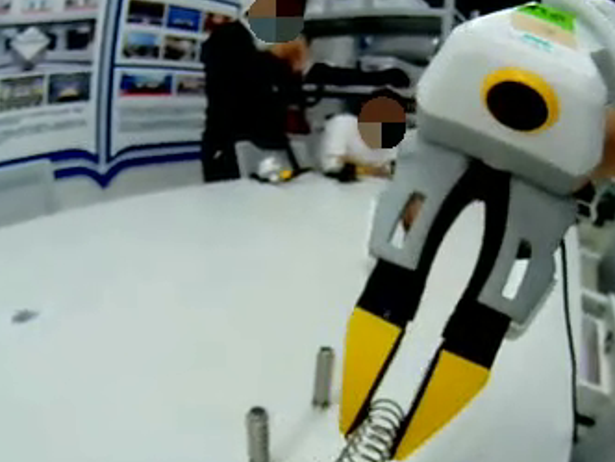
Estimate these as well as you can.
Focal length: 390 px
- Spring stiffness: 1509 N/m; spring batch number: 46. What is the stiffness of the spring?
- 1509 N/m
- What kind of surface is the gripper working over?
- It is working over a smooth white tabletop.
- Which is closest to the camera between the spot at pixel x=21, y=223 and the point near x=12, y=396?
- the point near x=12, y=396
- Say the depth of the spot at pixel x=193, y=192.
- 1.200 m
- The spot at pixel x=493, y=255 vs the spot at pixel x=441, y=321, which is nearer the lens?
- the spot at pixel x=493, y=255
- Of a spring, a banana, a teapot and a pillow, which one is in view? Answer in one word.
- Spring
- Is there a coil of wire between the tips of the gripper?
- Yes, a metal coil is between the tips.
